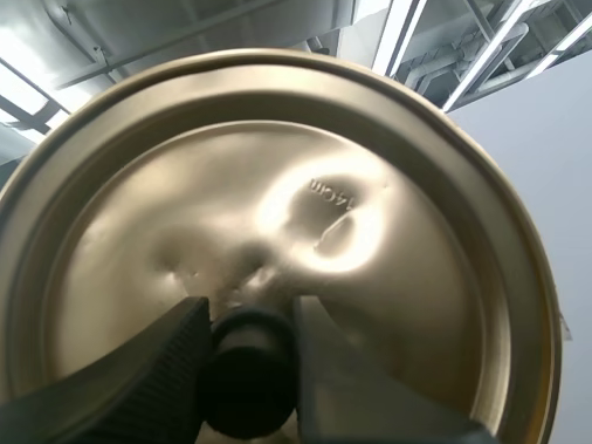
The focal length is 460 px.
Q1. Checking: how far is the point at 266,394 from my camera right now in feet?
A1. 0.4

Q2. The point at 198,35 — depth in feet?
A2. 7.1

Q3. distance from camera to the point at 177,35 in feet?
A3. 7.0

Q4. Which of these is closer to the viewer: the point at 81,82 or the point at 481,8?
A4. point at 81,82

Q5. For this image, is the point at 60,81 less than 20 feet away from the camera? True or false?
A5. true

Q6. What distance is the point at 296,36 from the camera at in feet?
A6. 7.8

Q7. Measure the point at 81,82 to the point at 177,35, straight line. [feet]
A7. 1.8

